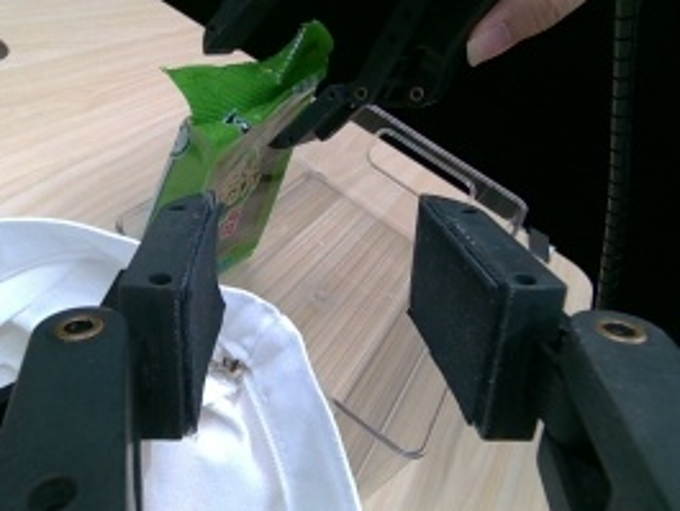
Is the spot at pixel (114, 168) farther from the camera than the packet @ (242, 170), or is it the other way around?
The spot at pixel (114, 168)
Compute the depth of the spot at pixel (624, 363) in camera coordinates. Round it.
7 cm
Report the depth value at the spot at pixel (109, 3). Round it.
54 cm
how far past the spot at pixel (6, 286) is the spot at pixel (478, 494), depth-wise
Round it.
13 cm
